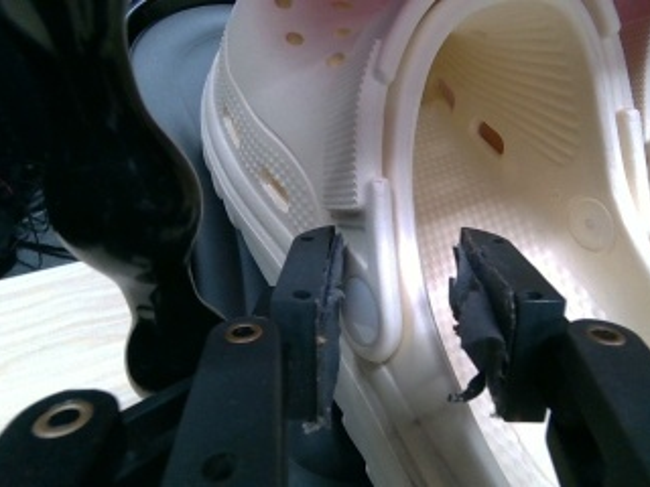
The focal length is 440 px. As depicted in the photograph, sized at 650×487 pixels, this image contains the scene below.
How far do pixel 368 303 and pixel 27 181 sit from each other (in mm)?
1919

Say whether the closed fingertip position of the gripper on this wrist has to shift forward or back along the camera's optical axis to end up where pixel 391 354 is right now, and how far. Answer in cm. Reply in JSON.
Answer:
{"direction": "back", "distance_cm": 2.1}

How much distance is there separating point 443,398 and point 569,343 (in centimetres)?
3.3

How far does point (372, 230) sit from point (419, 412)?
0.130 feet

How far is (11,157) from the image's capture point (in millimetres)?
1613

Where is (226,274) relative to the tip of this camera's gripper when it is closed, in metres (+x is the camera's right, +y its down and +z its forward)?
(-0.058, 0.005, 0.070)

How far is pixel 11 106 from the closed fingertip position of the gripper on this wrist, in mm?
1848

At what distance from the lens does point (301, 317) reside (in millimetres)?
73

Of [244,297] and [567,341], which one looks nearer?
[567,341]

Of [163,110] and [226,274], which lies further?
[163,110]

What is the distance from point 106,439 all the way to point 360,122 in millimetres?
75

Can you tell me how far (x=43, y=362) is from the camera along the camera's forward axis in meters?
0.333

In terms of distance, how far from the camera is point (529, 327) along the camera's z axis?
70 millimetres

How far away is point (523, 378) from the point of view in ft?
0.241

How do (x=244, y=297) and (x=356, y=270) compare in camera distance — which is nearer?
(x=356, y=270)

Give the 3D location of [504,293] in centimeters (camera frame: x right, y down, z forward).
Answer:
(3.2, 0.9, 7.6)

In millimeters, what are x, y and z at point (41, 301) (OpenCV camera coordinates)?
(-234, 48, 385)

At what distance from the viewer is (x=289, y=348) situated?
7.4 centimetres

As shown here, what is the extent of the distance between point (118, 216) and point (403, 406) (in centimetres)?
6.8

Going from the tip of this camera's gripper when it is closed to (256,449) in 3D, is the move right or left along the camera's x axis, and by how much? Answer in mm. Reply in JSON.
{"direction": "left", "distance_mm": 26}

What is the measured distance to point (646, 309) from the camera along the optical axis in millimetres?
145

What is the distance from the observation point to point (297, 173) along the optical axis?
0.395 feet

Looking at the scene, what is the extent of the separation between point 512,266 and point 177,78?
20.1 centimetres

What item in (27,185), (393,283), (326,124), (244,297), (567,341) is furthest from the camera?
(27,185)

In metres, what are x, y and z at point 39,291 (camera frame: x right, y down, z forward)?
(-0.243, 0.041, 0.396)

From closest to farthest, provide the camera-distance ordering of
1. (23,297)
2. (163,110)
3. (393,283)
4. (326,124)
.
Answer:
1. (393,283)
2. (326,124)
3. (163,110)
4. (23,297)

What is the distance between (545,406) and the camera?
0.245ft
